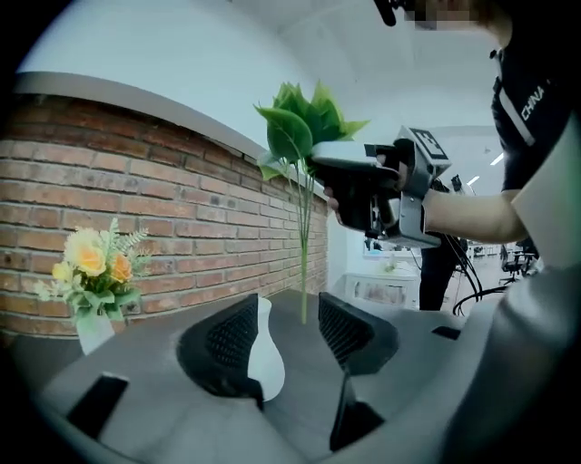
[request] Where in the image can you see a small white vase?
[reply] x=264, y=349
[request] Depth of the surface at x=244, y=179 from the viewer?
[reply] Around 594 mm
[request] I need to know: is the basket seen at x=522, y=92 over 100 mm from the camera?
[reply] Can't see any basket
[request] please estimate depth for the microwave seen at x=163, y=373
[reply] Not visible
